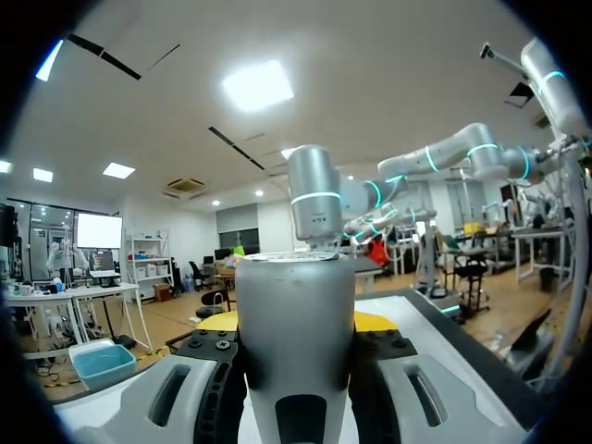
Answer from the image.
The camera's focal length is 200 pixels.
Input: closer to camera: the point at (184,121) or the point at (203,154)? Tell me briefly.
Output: It looks like the point at (184,121) is nearer.
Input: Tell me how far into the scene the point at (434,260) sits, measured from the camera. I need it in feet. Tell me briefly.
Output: Estimated at 6.3 ft.
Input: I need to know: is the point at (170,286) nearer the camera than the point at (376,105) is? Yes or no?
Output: No.
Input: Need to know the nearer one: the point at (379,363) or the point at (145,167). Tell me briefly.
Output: the point at (379,363)
